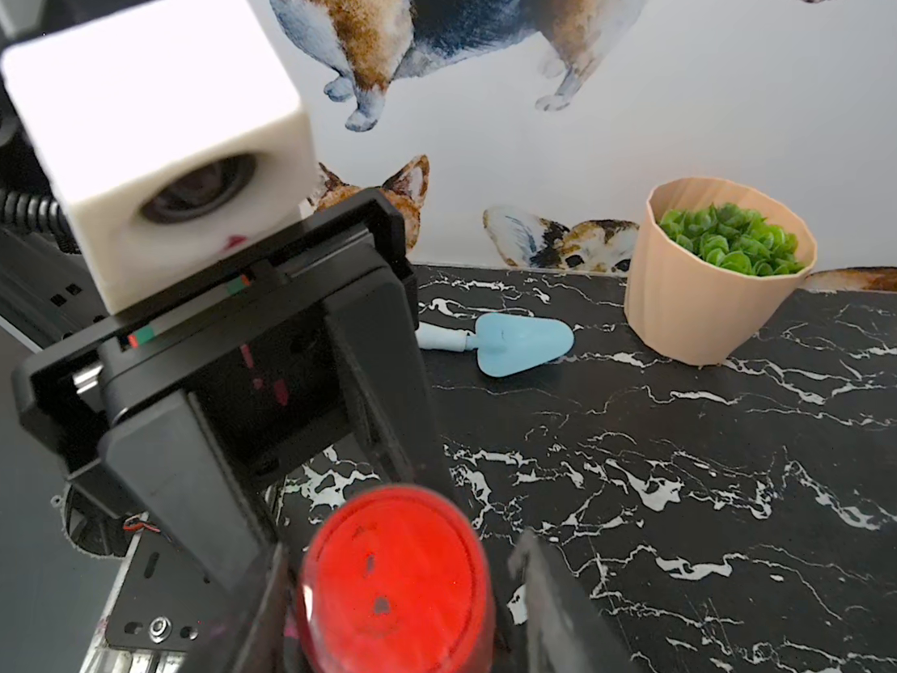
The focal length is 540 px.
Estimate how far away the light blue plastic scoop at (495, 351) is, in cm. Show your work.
True size ≈ 6.0 cm
Endpoints: (495, 313), (495, 376)
Size in pixels = 376 - 313 = 63 px
Distance = focal length * true size / size in pixels = 540 * 6.0 / 63 = 51.4 cm
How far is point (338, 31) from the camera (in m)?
0.505
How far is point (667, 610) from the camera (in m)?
0.361
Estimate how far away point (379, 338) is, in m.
0.128
